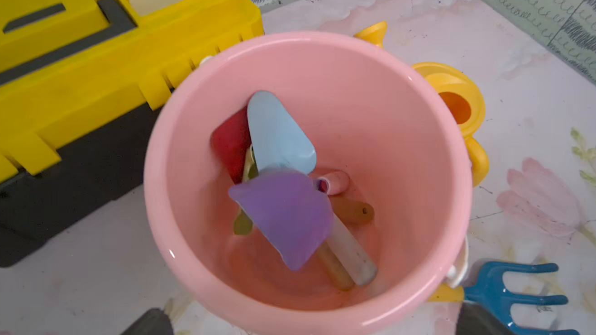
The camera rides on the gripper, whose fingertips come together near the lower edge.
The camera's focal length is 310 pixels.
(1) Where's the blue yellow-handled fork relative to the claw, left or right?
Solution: Right.
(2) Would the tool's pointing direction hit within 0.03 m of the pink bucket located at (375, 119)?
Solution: No.
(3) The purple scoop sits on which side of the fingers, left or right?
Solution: Left.
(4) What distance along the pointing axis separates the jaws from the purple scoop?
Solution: 0.119 m.
